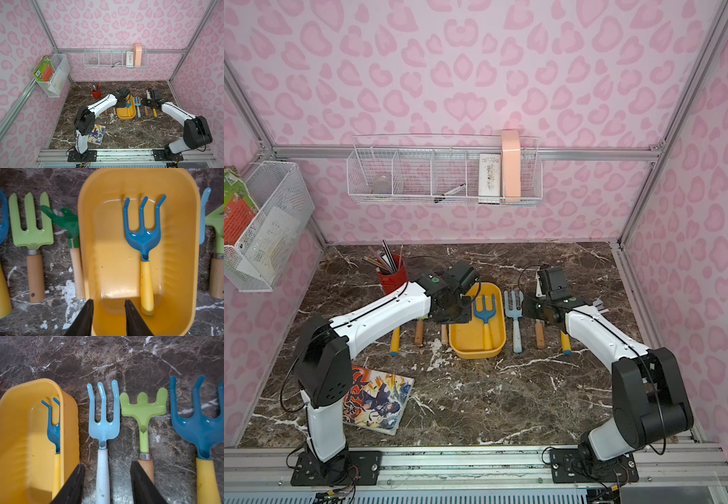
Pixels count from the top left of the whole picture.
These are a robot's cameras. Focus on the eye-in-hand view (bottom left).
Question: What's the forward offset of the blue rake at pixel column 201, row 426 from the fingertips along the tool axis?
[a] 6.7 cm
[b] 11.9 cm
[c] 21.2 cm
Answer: a

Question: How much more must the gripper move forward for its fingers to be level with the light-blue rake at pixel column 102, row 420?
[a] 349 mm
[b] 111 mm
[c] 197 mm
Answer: b

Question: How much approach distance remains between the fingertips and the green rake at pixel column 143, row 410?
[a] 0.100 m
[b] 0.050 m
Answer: a

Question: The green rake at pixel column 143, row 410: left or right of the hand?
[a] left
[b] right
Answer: b

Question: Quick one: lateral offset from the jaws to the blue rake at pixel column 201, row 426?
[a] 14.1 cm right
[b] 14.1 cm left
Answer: a

